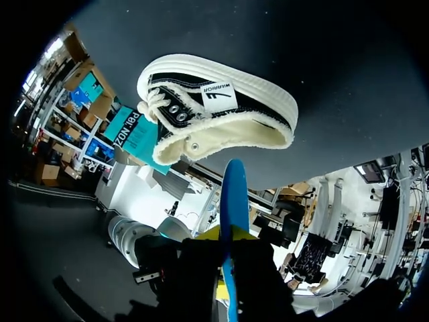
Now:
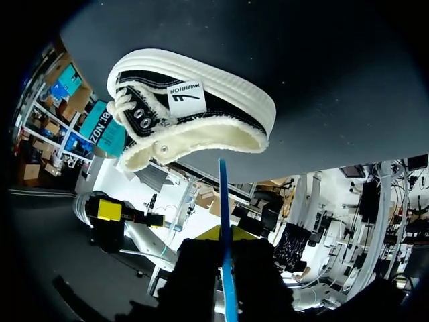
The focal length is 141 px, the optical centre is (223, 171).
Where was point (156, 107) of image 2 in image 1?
[191, 104]
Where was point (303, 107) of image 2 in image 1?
[322, 104]
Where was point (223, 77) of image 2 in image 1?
[250, 79]
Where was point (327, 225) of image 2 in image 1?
[347, 235]
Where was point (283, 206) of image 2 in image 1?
[305, 216]
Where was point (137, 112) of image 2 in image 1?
[172, 108]
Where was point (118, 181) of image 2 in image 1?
[139, 188]
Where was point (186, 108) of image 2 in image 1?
[219, 104]
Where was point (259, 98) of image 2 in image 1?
[283, 97]
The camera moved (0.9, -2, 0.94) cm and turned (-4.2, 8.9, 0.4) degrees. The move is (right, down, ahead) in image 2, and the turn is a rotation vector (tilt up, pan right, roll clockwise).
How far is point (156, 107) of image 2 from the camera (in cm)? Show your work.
Same point in image 1: (191, 104)
Lens distortion: too large to triangulate
Estimated depth ≈ 11.4 cm
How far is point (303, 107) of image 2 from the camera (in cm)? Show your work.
Same point in image 1: (322, 104)
Lens distortion: too large to triangulate
Estimated depth ≈ 12.0 cm
